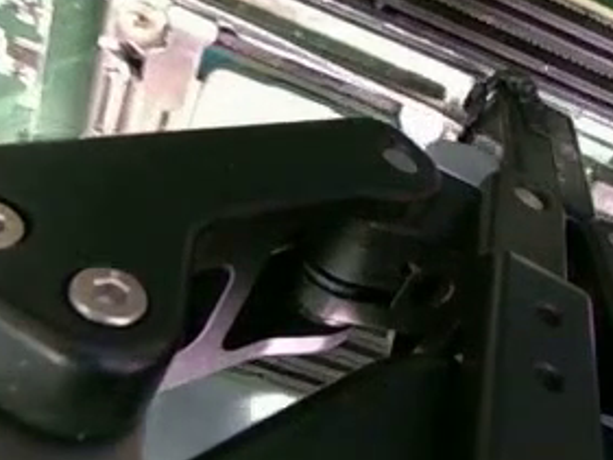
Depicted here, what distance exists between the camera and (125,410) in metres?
0.078

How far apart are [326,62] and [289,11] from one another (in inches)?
0.49

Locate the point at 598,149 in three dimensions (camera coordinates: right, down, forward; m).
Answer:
(0.064, -0.018, 0.182)

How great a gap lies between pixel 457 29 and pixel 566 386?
0.329 ft

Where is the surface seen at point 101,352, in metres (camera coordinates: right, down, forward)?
(-0.016, 0.010, 0.073)

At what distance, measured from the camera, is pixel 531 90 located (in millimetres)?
153

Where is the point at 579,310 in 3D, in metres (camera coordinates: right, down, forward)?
(0.030, 0.009, 0.093)

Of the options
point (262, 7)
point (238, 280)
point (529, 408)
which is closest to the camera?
point (529, 408)

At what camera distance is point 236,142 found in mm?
102

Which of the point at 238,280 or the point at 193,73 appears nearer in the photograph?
the point at 238,280

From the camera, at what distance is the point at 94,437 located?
7.8 cm

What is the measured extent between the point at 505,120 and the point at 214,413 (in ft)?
0.498

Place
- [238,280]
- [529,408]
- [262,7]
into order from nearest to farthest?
[529,408] < [238,280] < [262,7]

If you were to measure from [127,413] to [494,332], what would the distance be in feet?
0.112

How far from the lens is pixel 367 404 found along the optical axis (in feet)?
0.264

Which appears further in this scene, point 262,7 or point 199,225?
point 262,7

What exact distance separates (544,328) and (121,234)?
0.139 feet

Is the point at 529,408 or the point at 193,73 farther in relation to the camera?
the point at 193,73

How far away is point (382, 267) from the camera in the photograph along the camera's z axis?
0.110m

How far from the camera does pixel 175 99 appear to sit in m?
0.189

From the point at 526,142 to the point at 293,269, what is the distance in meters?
0.049

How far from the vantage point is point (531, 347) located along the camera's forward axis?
83 mm

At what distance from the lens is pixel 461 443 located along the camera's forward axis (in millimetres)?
74
